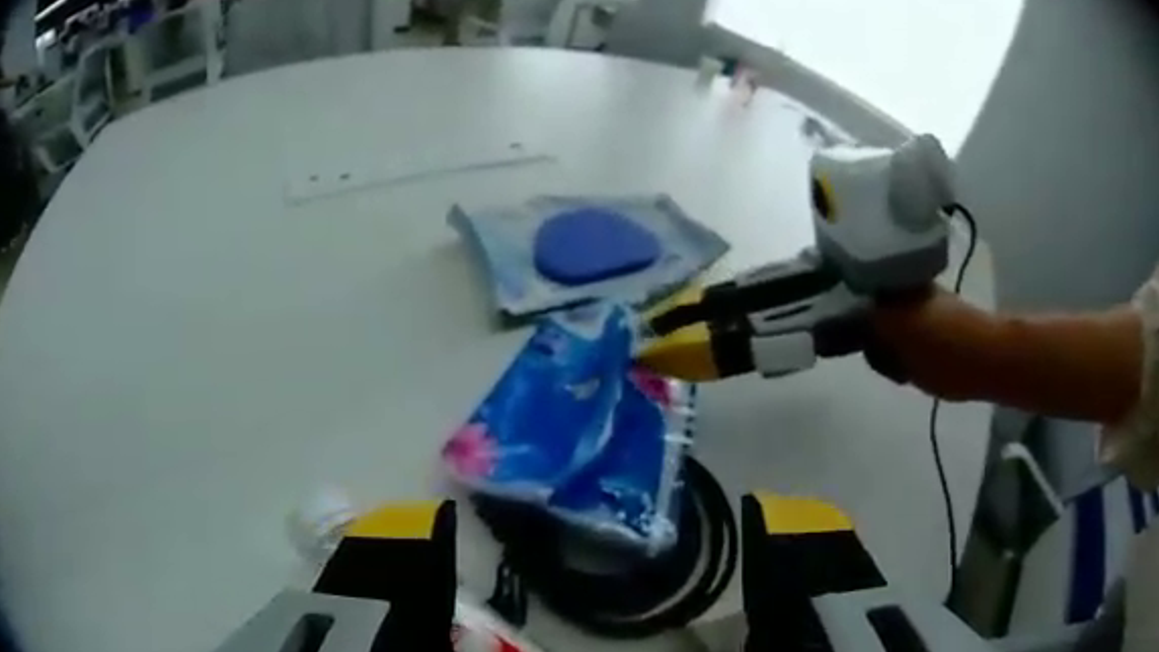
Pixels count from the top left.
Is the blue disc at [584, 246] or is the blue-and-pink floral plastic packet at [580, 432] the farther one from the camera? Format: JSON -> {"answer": "blue disc"}
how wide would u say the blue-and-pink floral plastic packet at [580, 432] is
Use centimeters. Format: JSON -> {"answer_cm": 10.9}
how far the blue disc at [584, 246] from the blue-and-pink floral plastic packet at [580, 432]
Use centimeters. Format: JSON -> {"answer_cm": 17.5}
